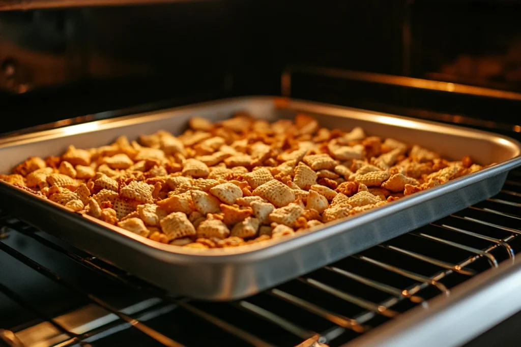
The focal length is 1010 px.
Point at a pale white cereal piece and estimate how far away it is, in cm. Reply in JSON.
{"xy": [276, 193], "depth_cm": 58.4}
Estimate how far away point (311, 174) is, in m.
0.626
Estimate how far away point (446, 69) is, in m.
0.744
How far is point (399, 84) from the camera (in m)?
0.781
